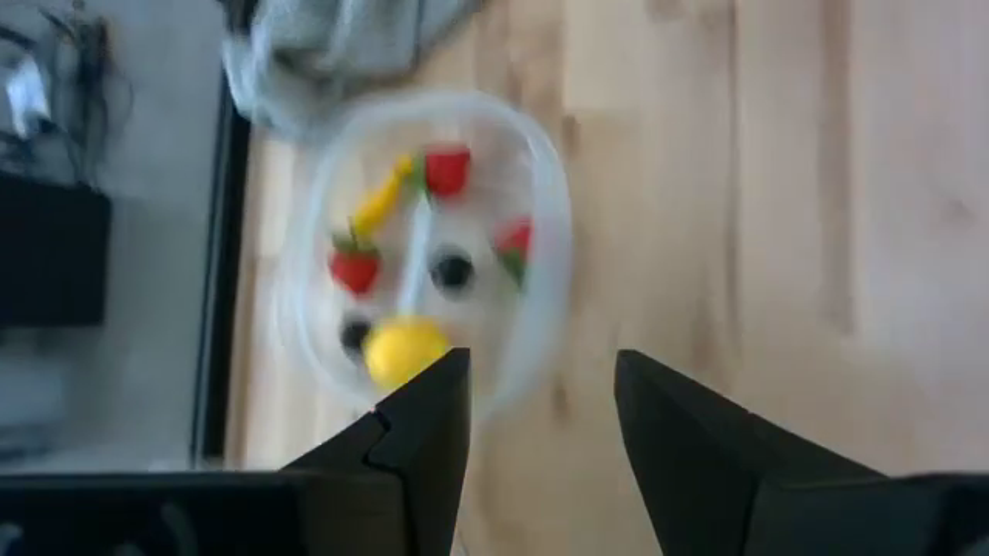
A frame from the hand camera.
[request] Would you agree or disagree that, from the camera's view, the yellow lemon near column 405, row 349 is not on the gripper's left?
[reply] disagree
[request] Reading the photo row by row from the bottom, which of the yellow lemon near column 405, row 349 or the yellow-orange stick near column 380, row 195 would you reach first?
[reply] the yellow lemon
